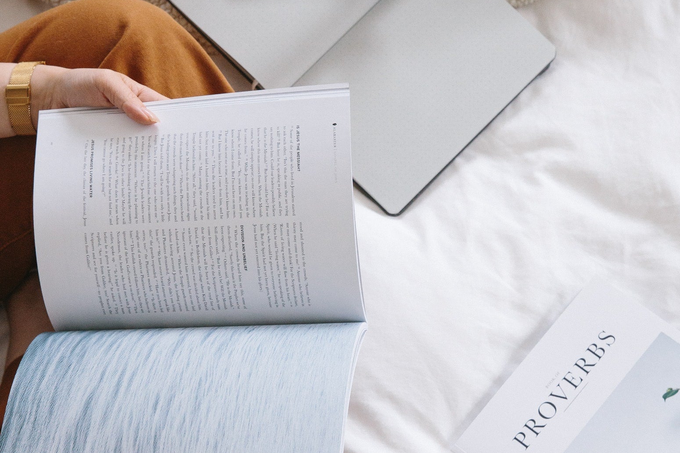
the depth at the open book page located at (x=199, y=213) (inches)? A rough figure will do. 33 inches.
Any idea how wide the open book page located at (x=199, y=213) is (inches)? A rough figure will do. 6 inches.
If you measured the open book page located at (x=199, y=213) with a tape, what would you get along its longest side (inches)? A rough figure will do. 9 inches.
